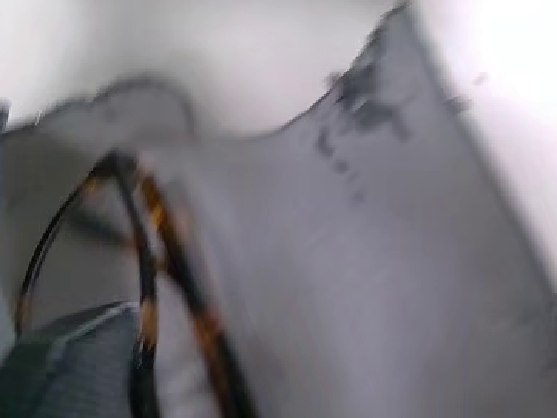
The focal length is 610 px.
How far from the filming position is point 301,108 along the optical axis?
177 millimetres

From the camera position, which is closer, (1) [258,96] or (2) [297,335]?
(2) [297,335]

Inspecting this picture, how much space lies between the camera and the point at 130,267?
138 millimetres

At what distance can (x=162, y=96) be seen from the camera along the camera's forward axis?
179mm

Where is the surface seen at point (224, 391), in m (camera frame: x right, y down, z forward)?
(-0.012, 0.041, 0.134)

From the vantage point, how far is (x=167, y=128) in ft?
0.56

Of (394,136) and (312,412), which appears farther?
(394,136)

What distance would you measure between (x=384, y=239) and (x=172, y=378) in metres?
0.06

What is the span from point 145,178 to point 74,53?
55 millimetres

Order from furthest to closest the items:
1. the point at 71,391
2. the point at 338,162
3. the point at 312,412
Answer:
the point at 338,162
the point at 312,412
the point at 71,391

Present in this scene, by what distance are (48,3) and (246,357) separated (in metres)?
0.13

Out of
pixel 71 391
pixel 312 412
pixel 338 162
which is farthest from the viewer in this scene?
pixel 338 162

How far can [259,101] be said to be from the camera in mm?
179

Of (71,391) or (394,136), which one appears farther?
(394,136)

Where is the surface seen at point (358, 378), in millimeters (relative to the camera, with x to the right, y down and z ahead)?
(18, 39, 136)

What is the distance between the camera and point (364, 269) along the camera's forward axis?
0.15 meters

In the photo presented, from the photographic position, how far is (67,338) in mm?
74

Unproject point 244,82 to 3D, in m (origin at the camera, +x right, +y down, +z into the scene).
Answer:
(-0.010, -0.036, 0.183)

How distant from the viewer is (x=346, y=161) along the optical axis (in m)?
0.17

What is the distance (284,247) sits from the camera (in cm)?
15.5

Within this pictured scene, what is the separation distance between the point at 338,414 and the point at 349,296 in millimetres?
29

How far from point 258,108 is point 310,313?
6.4 centimetres
